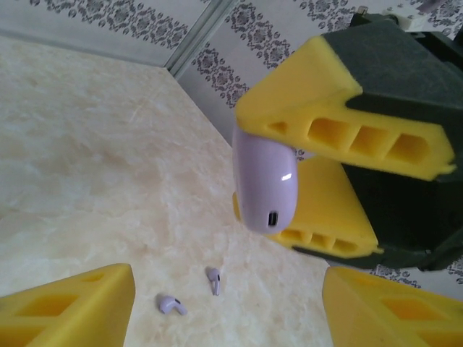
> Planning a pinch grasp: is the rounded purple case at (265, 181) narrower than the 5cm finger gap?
yes
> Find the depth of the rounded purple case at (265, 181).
The depth is 95mm.
